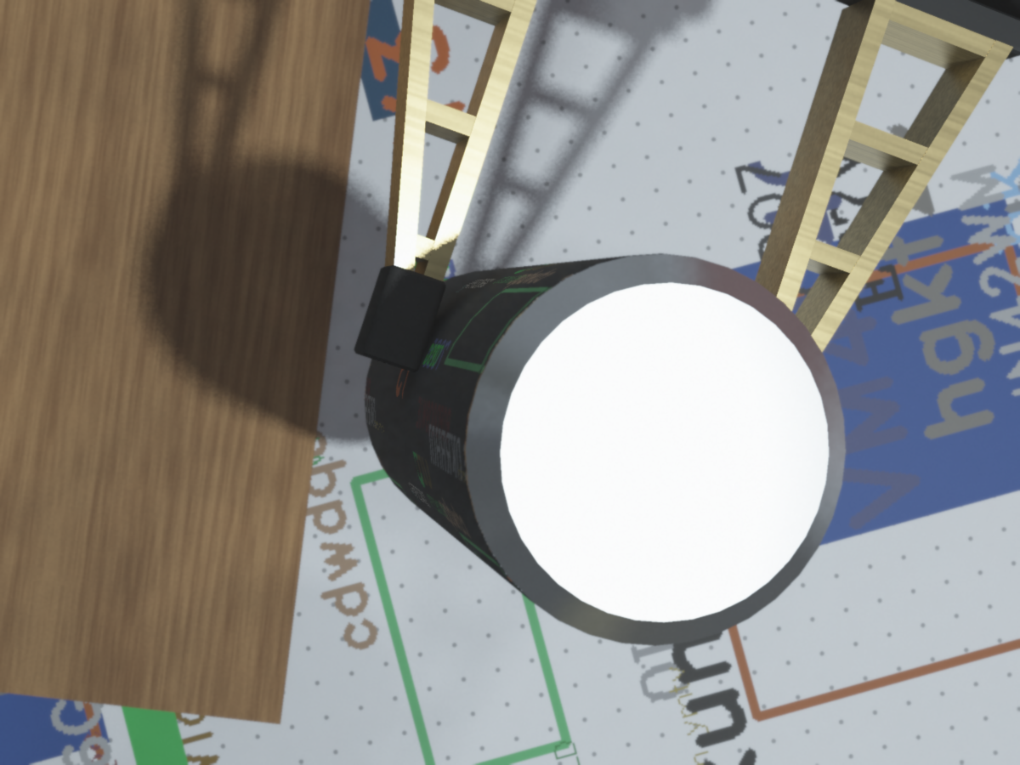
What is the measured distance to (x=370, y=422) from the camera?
35.1 cm

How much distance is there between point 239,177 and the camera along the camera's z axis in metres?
0.501

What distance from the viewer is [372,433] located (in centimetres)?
35.1

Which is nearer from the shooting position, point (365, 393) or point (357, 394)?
point (365, 393)

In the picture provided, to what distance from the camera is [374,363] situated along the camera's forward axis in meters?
0.352

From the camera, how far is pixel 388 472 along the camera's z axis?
351 mm

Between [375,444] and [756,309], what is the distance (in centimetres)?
12.9

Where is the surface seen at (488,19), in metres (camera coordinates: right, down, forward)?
(-0.004, -0.061, 0.302)

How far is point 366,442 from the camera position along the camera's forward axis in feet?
1.633

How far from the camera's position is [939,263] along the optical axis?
19.87 inches

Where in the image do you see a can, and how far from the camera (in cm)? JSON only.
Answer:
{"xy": [620, 439], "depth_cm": 23.6}

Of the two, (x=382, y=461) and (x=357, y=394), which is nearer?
(x=382, y=461)

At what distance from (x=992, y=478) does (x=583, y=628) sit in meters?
0.291

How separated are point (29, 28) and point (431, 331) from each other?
0.260m

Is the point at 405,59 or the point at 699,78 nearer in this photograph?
the point at 405,59

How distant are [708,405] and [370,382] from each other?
126 millimetres

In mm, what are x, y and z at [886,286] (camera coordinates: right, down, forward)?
(106, -27, 504)

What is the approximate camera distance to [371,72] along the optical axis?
1.654 feet
